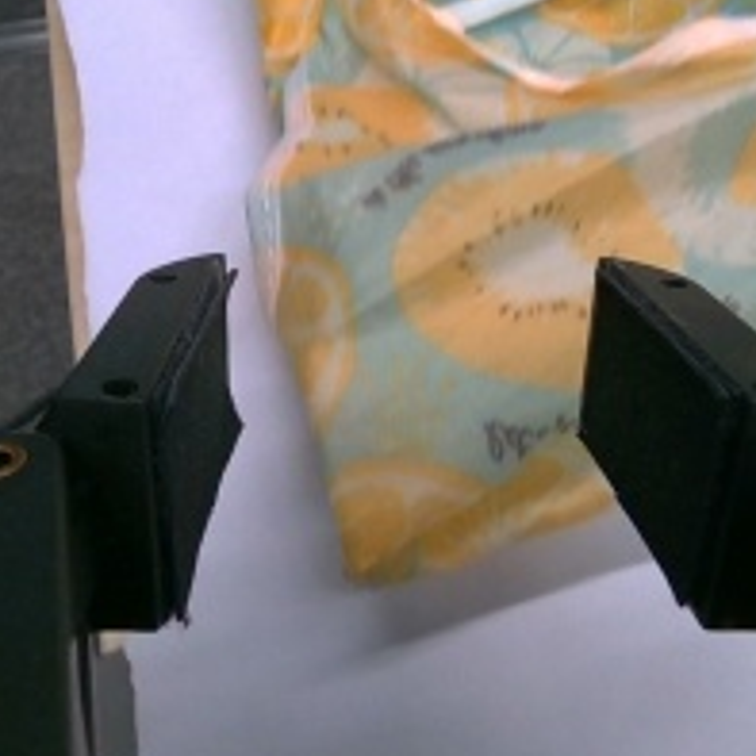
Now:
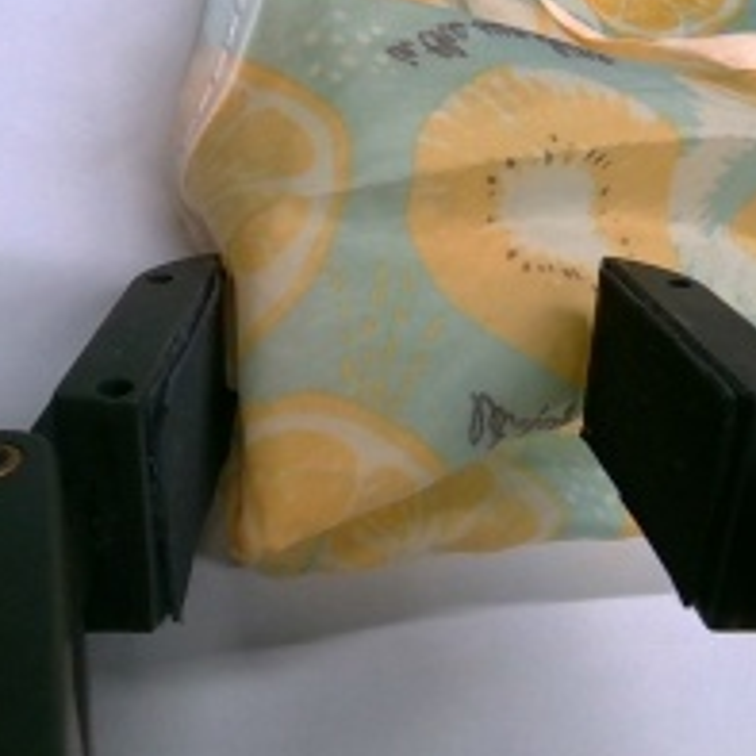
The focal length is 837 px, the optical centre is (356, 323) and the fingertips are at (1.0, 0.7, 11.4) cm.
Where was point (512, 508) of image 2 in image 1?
[584, 485]
